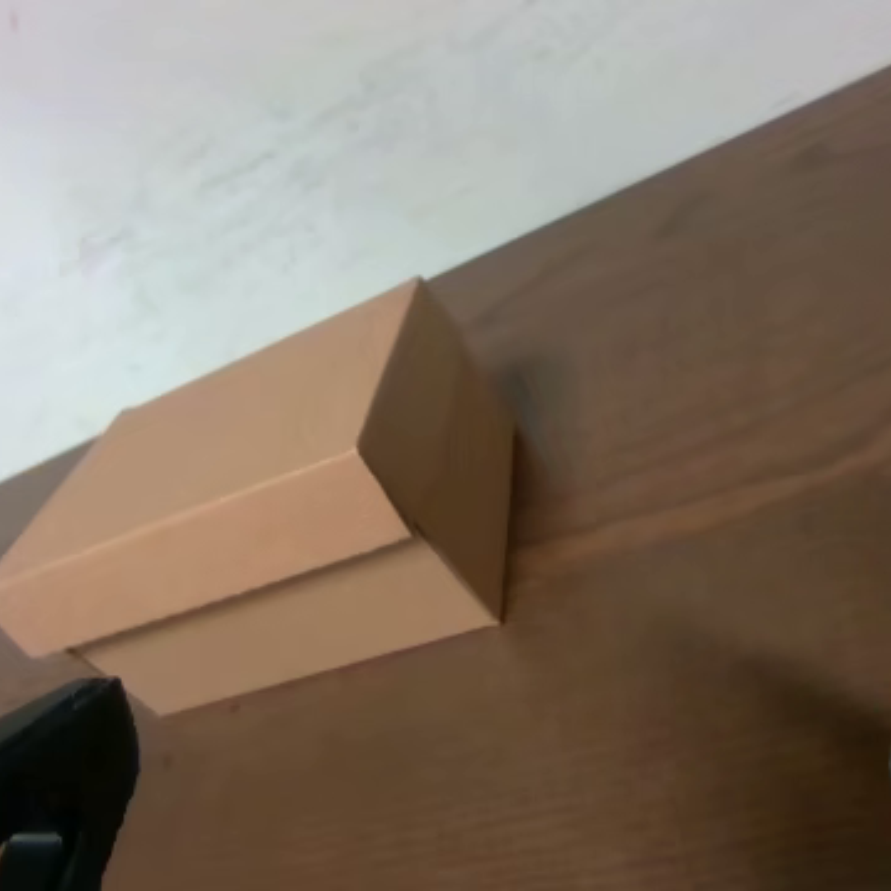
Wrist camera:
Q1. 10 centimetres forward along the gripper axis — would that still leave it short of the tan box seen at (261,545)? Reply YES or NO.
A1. YES.

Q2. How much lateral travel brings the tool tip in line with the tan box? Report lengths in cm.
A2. left: 9.3

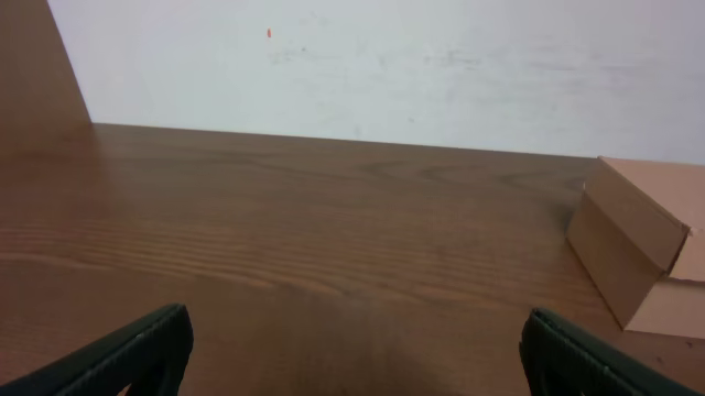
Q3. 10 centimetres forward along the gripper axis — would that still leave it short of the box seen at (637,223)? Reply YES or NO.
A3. YES.

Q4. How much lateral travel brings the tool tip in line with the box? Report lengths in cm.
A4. right: 23.2

